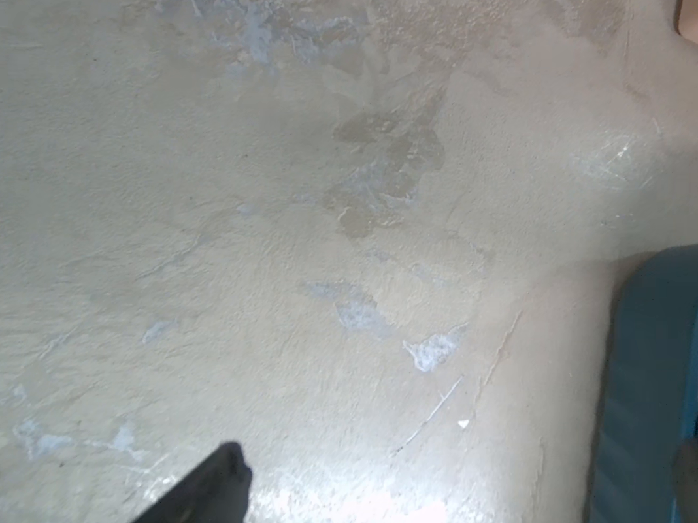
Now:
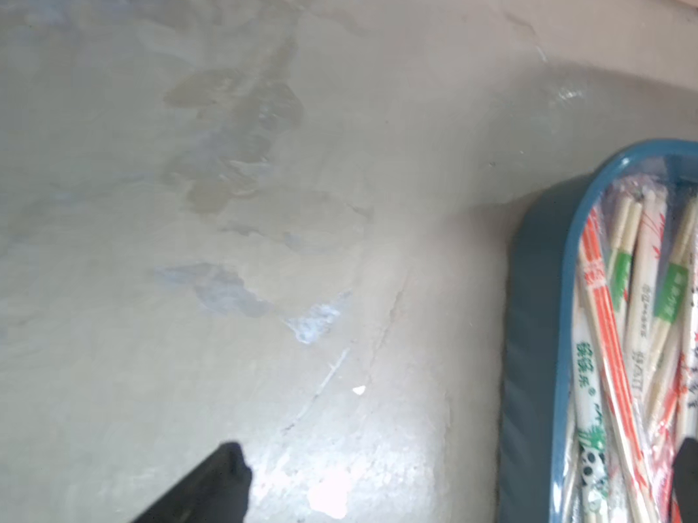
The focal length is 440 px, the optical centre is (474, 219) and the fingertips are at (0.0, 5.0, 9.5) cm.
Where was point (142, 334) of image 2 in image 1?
[288, 340]
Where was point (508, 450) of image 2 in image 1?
[602, 508]
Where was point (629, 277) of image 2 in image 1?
out of view
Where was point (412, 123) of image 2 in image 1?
[536, 177]
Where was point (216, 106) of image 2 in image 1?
[374, 143]
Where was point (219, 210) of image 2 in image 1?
[365, 236]
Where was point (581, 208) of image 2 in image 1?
out of view
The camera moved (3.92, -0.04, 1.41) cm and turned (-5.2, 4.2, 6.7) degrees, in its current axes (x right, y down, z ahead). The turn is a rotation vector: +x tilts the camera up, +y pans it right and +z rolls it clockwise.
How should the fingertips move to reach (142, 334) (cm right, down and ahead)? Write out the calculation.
Match in image 1: (288, 340)
Lens distortion: small
With the camera's turn undone = (288, 340) rotated by (5.2, -4.2, -6.7) degrees = (267, 324)
Disparity in x = 267 - 142 = 125 px
Pixels from centre = 267 - 474 = -207 px
Depth = (focal length · move right - pixels from centre · move ahead) / disparity = (440 · 3.92 - (-207) · 1.41) / 125 = (1724.8 - (-291.87)) / 125 = 2016.67 / 125 = 16.1 cm
Right of the camera ≈ -12.2 cm
Down from the camera ≈ 4.0 cm
From the fingertips = (right, down, depth) - fingertips = (-12.2, 4.0, 16.1) - (0.0, 5.0, 9.5) = (-12.2, -1.0, 6.6) cm
Is that point where the fingertips would close? no
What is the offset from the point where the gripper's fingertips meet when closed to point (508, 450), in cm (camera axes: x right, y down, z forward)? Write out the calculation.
Match in image 1: (602, 508)
Lens distortion: small
With the camera's turn undone = (602, 508) rotated by (5.2, -4.2, -6.7) degrees = (590, 435)
Disparity in x = 590 - 508 = 82 px
Pixels from centre = 590 - 474 = 116 px
Depth = (focal length · move right - pixels from centre · move ahead) / disparity = (440 · 3.92 - 116 · 1.41) / 82 = (1724.8 - 163.56) / 82 = 1561.24 / 82 = 19.0 cm
Right of the camera ≈ 1.5 cm
Down from the camera ≈ 9.4 cm
From the fingertips = (right, down, depth) - fingertips = (1.5, 9.4, 19.0) - (0.0, 5.0, 9.5) = (1.5, 4.4, 9.5) cm
Is that point where the fingertips would close? no
